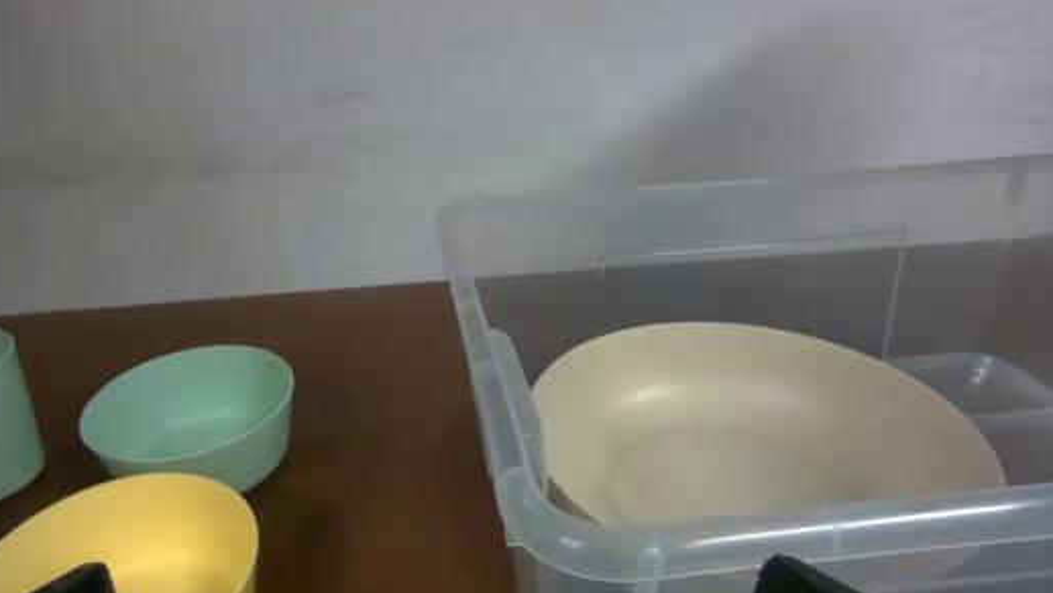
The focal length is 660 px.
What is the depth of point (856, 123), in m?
0.581
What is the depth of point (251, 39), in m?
0.520
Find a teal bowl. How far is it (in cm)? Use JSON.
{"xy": [190, 412], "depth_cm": 42.4}
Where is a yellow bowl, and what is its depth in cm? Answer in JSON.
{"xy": [163, 524], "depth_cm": 31.7}
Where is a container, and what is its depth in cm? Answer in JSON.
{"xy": [919, 265], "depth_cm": 41.1}
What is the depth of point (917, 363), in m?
0.442
